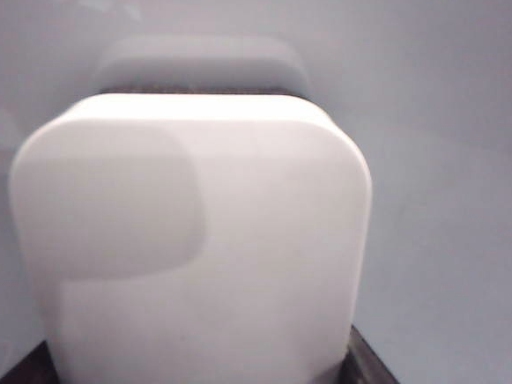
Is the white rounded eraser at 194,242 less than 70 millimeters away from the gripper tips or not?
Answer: yes
